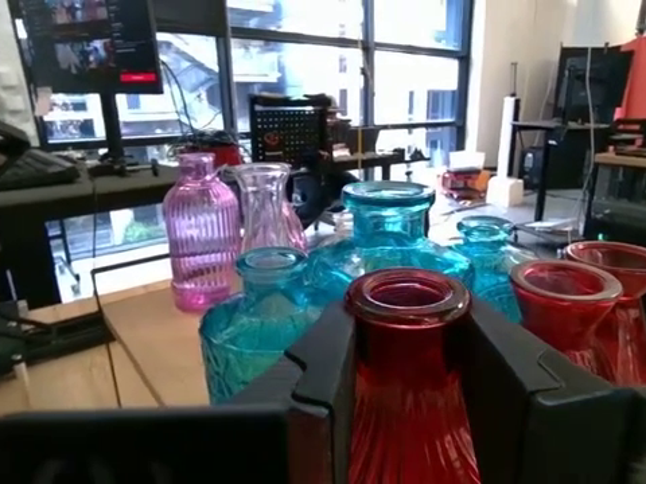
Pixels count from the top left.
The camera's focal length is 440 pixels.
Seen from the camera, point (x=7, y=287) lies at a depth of 908 millimeters.
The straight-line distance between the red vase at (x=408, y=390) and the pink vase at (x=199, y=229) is 299 millimeters.
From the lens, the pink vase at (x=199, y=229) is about 365 millimeters away.
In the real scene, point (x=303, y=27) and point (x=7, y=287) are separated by 3615 millimeters, point to point.
